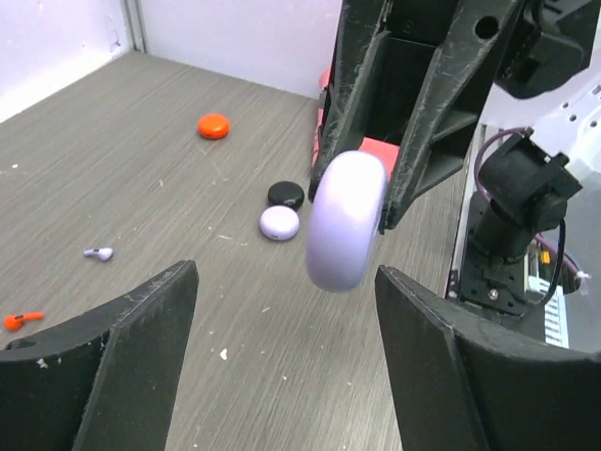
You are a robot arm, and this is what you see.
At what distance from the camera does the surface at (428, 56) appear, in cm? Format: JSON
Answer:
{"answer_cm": 18.0}
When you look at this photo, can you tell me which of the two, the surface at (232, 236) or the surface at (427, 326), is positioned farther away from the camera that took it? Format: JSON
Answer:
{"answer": "surface at (232, 236)"}
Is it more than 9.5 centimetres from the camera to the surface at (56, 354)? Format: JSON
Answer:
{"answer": false}
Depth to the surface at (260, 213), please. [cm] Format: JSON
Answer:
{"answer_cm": 52.5}
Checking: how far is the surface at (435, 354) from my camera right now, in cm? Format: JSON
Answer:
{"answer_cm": 9.1}
